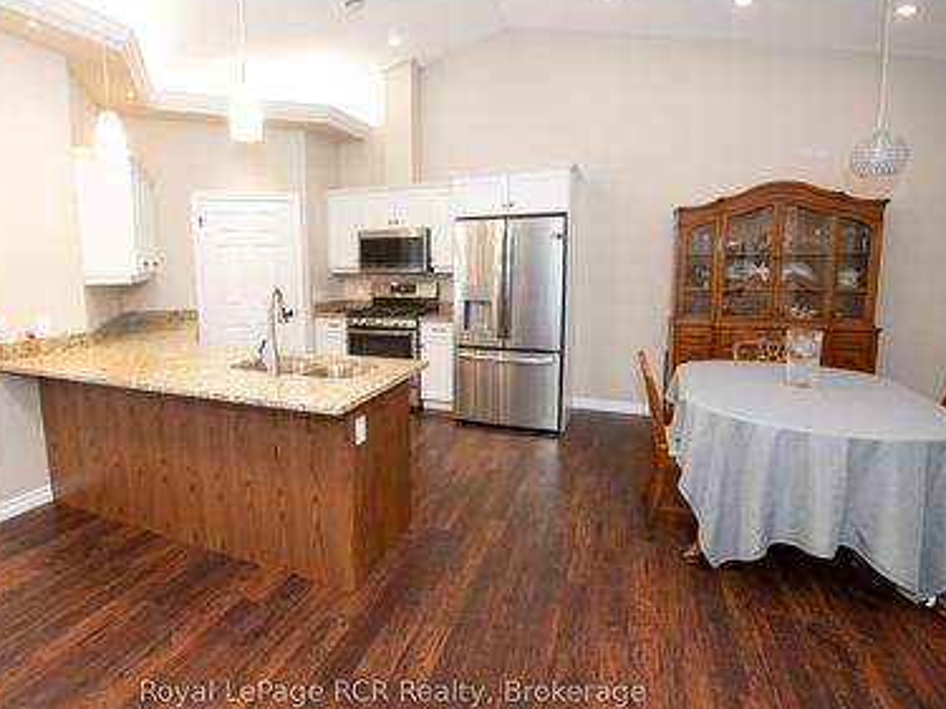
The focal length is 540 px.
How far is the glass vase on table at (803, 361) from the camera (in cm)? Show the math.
Edges: (804, 328), (799, 386)
Real size ≈ 30.4 cm
Size in the image = √((804 − 799)² + (386 − 328)²) = 58 px
Depth = focal length × real size / size in the image = 540 × 30.4 / 58 = 283.0 cm
